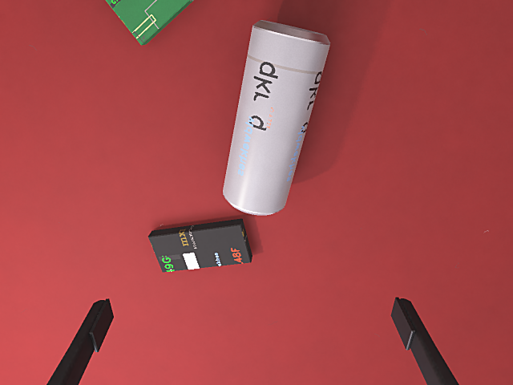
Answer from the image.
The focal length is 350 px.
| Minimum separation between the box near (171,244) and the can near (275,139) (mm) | 35 mm |
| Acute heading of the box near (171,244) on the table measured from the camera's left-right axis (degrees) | 12 deg |
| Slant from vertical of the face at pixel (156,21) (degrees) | 90 deg |
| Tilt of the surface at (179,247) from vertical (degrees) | 90 deg |
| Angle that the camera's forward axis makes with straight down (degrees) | 27 deg |
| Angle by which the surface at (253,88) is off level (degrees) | 39 deg |
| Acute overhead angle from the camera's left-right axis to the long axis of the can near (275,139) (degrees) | 78 deg |
